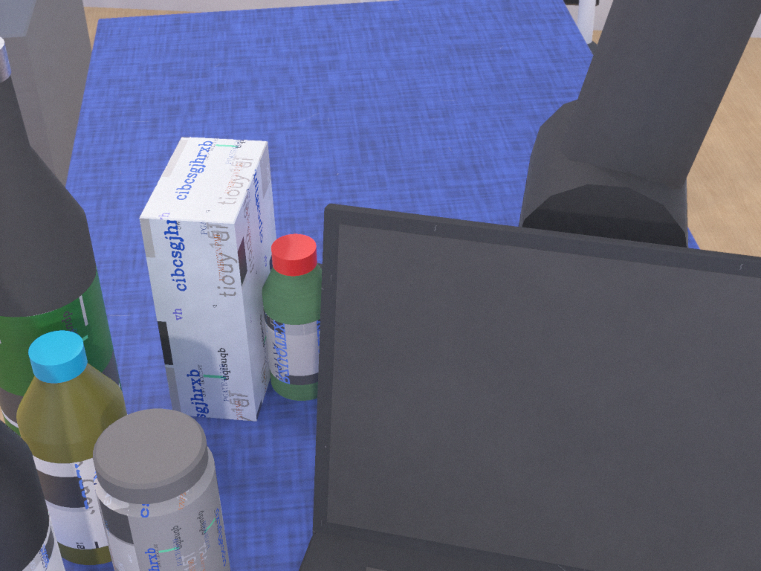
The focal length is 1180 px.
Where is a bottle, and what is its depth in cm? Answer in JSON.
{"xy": [293, 317], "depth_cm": 79.0}
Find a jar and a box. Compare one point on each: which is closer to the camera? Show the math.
Jar: pixel (159, 494), depth ≈ 59.8 cm
Box: pixel (212, 274), depth ≈ 74.5 cm
Depths: 59.8 < 74.5
Closer to the camera: jar
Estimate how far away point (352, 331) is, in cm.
67.1
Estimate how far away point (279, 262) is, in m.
0.777
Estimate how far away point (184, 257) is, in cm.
74.0
